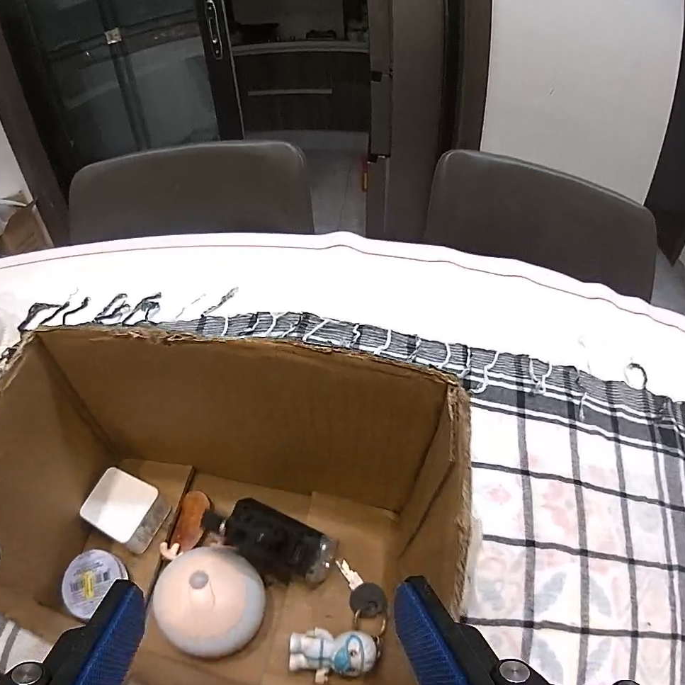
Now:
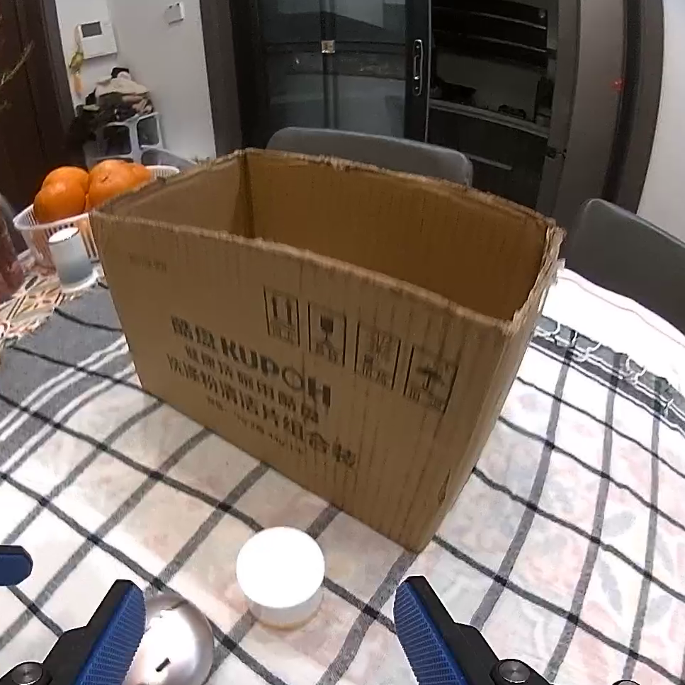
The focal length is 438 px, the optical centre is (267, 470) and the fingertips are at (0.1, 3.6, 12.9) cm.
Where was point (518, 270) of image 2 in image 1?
[415, 425]
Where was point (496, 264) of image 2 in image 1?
[390, 424]
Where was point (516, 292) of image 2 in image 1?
[412, 442]
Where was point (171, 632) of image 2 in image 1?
out of view
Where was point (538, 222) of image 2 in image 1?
[433, 380]
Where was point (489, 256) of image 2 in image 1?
[380, 418]
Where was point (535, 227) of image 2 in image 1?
[431, 385]
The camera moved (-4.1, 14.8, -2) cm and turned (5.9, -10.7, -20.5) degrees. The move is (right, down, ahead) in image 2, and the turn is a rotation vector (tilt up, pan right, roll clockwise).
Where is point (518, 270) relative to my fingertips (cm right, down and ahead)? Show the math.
Same point in image 1: (415, 425)
Lens distortion: too large to triangulate
Estimated depth ≈ 20.7 cm
Right of the camera ≈ 14.7 cm
Down from the camera ≈ -11.8 cm
Offset = (right, down, depth) - fingertips = (14.7, -11.8, 20.7) - (0.1, 3.6, 12.9) = (14.6, -15.4, 7.8) cm
Between the fingers? no
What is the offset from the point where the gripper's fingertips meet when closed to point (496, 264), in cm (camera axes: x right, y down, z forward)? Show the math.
Same point in image 1: (390, 424)
Lens distortion: too large to triangulate
Estimated depth ≈ 21.4 cm
Right of the camera ≈ 13.7 cm
Down from the camera ≈ -12.3 cm
Offset = (right, down, depth) - fingertips = (13.7, -12.3, 21.4) - (0.1, 3.6, 12.9) = (13.6, -15.9, 8.5) cm
Between the fingers? no
